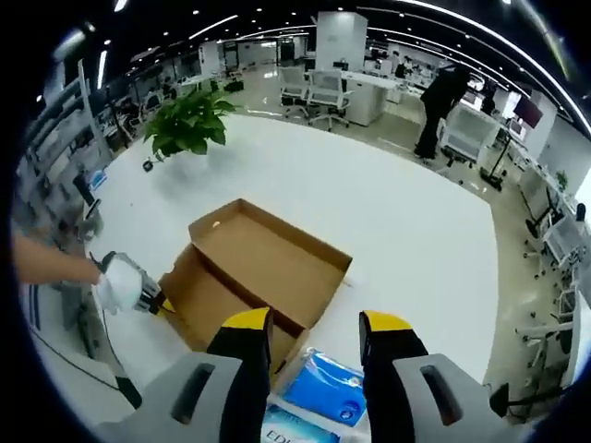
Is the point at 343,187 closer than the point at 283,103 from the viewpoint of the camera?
Yes

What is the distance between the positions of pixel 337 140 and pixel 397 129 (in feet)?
8.858

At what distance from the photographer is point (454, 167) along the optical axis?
7.268 ft

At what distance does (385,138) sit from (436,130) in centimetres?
81.6

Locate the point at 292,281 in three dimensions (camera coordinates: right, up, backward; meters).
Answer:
(-0.032, -0.102, -0.340)

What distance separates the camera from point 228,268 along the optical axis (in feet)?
1.087

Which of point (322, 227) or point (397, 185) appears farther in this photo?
point (397, 185)

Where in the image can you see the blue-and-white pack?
(319, 393)

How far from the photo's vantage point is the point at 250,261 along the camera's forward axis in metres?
0.358

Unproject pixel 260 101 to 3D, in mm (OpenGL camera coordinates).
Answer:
(-1064, 2689, -3514)

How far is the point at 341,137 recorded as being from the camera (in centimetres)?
83.6

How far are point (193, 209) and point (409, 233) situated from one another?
2.152 ft

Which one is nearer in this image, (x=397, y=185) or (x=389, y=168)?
(x=397, y=185)

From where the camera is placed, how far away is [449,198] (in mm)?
601

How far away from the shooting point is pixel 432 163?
7.193ft

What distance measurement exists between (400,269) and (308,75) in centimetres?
285.8

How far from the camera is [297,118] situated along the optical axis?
283.8 cm

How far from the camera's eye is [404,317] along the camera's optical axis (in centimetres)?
35.6
